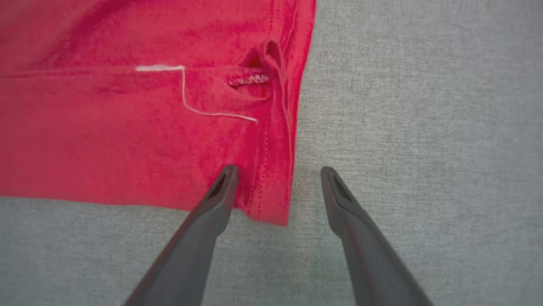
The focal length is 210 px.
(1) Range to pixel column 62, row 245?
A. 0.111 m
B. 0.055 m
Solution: A
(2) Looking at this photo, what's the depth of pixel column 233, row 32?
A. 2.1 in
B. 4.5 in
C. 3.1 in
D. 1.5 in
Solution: B
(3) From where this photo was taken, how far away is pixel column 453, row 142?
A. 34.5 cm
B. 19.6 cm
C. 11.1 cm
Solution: C
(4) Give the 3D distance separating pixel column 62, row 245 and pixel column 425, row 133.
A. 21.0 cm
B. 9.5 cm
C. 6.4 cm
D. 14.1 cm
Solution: A
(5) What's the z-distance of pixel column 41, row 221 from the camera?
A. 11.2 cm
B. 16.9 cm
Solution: A
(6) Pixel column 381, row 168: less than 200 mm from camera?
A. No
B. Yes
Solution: B
